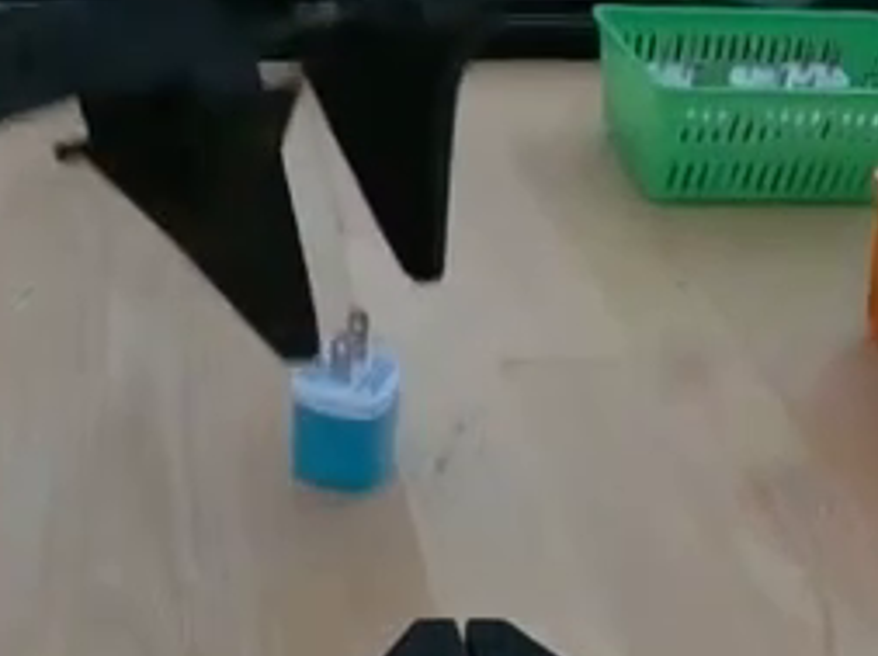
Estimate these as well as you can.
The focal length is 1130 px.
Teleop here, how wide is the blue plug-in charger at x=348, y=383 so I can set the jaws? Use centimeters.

Probably around 3.1 cm.

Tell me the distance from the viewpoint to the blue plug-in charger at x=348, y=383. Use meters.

Somewhere near 0.334 m.

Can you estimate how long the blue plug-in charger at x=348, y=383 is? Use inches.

About 1.9 in.

